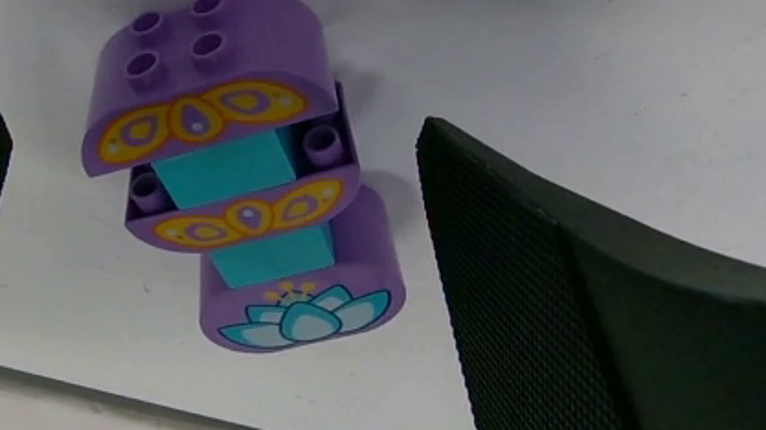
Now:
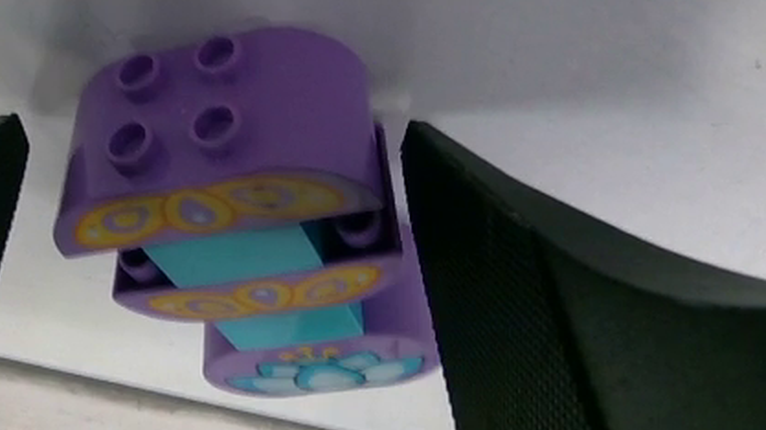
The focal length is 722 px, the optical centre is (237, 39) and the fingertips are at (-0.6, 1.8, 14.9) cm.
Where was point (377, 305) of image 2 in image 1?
[344, 229]
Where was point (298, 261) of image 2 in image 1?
[276, 175]
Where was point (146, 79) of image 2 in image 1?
[153, 26]
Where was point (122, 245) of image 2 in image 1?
[135, 160]
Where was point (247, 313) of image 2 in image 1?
[236, 239]
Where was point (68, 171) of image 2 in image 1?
[92, 102]
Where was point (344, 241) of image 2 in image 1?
[312, 162]
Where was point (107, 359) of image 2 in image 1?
[127, 373]
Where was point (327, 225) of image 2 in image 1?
[297, 137]
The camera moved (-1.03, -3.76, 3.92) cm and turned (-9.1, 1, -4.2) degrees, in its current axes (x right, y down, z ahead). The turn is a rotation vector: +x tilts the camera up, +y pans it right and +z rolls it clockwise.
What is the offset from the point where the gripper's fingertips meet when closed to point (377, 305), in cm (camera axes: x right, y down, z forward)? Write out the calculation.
Same point in image 1: (344, 229)
Lens distortion: small
Without the rotation = (344, 229) rotated by (9.1, -1, 4.2) degrees = (319, 117)
Parallax in y = 117 - 305 = -188 px
Pixels from centre = 117 - 39 = 78 px
Depth = (focal length × move down - pixels from centre × move ahead) / parallax = (722 × (-3.76) - 78 × 3.92) / (-188) = (-2714.72 - 305.76) / (-188) = -3020.48 / (-188) = 16.1 cm
Right of the camera = (x - centre x) × depth / focal length = (377 - 237) × 16.1 / 722 = 3.1 cm
Down from the camera = (y - centre y) × depth / focal length = (305 - 39) × 16.1 / 722 = 5.9 cm
From the fingertips = (right, down, depth) - fingertips = (3.1, 5.9, 16.1) - (-0.6, 1.8, 14.9) = (3.7, 4.1, 1.2) cm
Would the fingertips close on that exact spot? no
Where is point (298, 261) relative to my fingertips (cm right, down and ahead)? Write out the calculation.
Same point in image 1: (276, 175)
Lens distortion: small
Without the rotation = (276, 175) rotated by (9.1, -1, 4.2) degrees = (257, 61)
Parallax in y = 61 - 261 = -200 px
Pixels from centre = 61 - 39 = 22 px
Depth = (focal length × move down - pixels from centre × move ahead) / parallax = (722 × (-3.76) - 22 × 3.92) / (-200) = (-2714.72 - 86.24) / (-200) = -2800.96 / (-200) = 14.0 cm
Right of the camera = (x - centre x) × depth / focal length = (298 - 237) × 14.0 / 722 = 1.2 cm
Down from the camera = (y - centre y) × depth / focal length = (261 - 39) × 14.0 / 722 = 4.3 cm
From the fingertips = (right, down, depth) - fingertips = (1.2, 4.3, 14.0) - (-0.6, 1.8, 14.9) = (1.8, 2.5, -0.9) cm
Would the fingertips close on that exact spot? maybe
